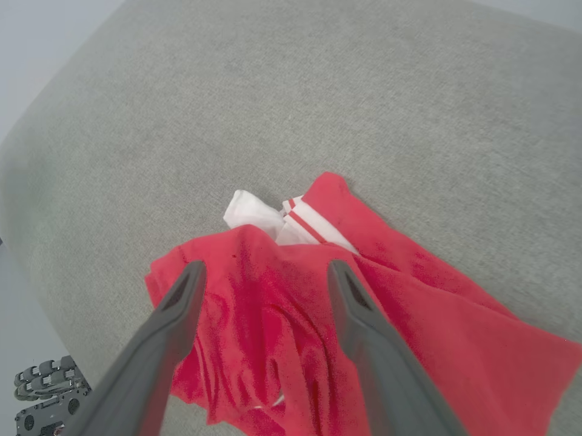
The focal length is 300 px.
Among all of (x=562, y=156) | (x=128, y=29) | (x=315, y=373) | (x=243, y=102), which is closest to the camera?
(x=315, y=373)

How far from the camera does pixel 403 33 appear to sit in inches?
10.62

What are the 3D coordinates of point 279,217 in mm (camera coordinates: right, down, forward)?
(-8, 0, 197)

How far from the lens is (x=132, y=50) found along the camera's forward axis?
0.37 meters

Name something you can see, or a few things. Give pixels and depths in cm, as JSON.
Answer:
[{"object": "garment", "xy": [448, 320], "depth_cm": 15.2}]

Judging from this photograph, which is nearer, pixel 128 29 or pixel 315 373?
pixel 315 373

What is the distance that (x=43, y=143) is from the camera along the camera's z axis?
1.152 feet

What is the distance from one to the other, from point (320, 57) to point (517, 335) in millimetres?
254

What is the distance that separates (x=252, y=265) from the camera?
0.15 meters

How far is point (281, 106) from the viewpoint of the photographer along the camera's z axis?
0.27 metres

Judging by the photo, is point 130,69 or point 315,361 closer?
point 315,361

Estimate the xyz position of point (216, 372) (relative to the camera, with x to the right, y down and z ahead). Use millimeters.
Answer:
(-36, 75, 140)

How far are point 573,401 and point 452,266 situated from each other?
0.278 ft

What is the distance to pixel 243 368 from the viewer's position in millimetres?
133

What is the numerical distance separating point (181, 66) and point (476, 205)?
1.035ft

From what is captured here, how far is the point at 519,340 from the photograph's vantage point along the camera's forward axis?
0.15 m

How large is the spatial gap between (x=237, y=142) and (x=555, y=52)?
0.26 metres

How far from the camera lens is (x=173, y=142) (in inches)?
11.10
